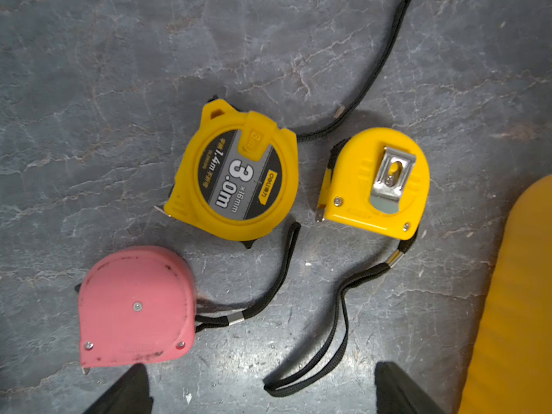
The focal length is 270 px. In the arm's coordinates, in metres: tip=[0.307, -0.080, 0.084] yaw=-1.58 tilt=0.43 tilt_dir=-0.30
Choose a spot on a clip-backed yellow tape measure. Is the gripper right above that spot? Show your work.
Clip-backed yellow tape measure: at (374, 180)
Where the gripper would land: (244, 310)
Offset right in the picture ≈ 0.069 m
Offset up in the picture ≈ 0.071 m
Picture right, in the arm's axes = (cos(yaw), sin(yaw)) = (cos(-1.58), sin(-1.58)) = (-0.009, -1.000)
Picture up, in the arm's axes = (-sin(yaw), cos(yaw)) = (1.000, -0.009)
Move = offset right × picture right + offset up × picture up = 0.069 × (-0.009, -1.000) + 0.071 × (1.000, -0.009) = (0.070, -0.070) m
Goal = tip + move = (0.307, -0.080) + (0.070, -0.070) = (0.377, -0.150) m
Length of the move = √(0.070² + (-0.070)²) = 0.099 m
Lined up (within 0.02 m)? 0.099 ≥ 0.02, so no
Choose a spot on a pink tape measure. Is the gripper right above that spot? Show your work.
Pink tape measure: at (136, 304)
Where the gripper would land: (244, 310)
Offset right in the picture ≈ -0.057 m
Offset up in the picture ≈ 0.010 m
Picture right, in the arm's axes = (cos(yaw), sin(yaw)) = (cos(-1.58), sin(-1.58)) = (-0.009, -1.000)
Picture up, in the arm's axes = (-sin(yaw), cos(yaw)) = (1.000, -0.009)
Move = offset right × picture right + offset up × picture up = -0.057 × (-0.009, -1.000) + 0.010 × (1.000, -0.009) = (0.011, 0.057) m
Goal = tip + move = (0.307, -0.080) + (0.011, 0.057) = (0.318, -0.023) m
Length of the move = √(0.011² + 0.057²) = 0.058 m
Lined up (within 0.02 m)? 0.058 ≥ 0.02, so no
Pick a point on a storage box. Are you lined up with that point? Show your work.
Storage box: at (541, 307)
Where the gripper would land: (244, 310)
Offset right in the picture ≈ 0.164 m
Offset up in the picture ≈ 0.005 m
Picture right, in the arm's axes = (cos(yaw), sin(yaw)) = (cos(-1.58), sin(-1.58)) = (-0.009, -1.000)
Picture up, in the arm's axes = (-sin(yaw), cos(yaw)) = (1.000, -0.009)
Move = offset right × picture right + offset up × picture up = 0.164 × (-0.009, -1.000) + 0.005 × (1.000, -0.009) = (0.004, -0.164) m
Goal = tip + move = (0.307, -0.080) + (0.004, -0.164) = (0.311, -0.244) m
Length of the move = √(0.004² + (-0.164)²) = 0.164 m
Lined up (within 0.02 m)? 0.164 ≥ 0.02, so no
